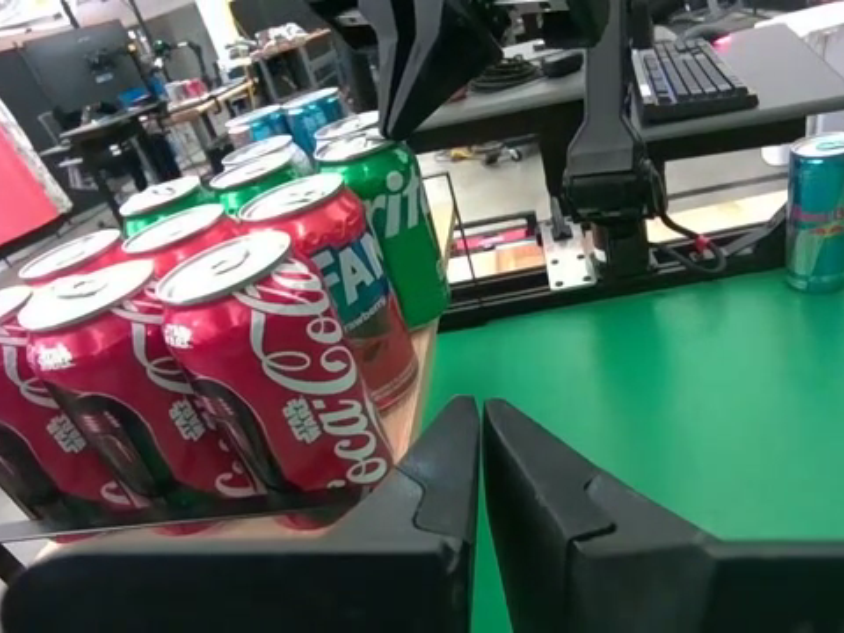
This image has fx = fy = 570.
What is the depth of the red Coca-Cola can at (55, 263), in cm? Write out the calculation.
Physical span ≈ 5.1 cm
Edge pixels: (20, 276), (120, 242)
Span in pixels = √((120 − 20)² + (276 − 242)²) = 106 px
Depth = focal length × physical span / span in pixels = 570 × 5.1 / 106 = 27.4 cm
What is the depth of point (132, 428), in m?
0.23
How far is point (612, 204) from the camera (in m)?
0.56
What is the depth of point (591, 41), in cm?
29.4
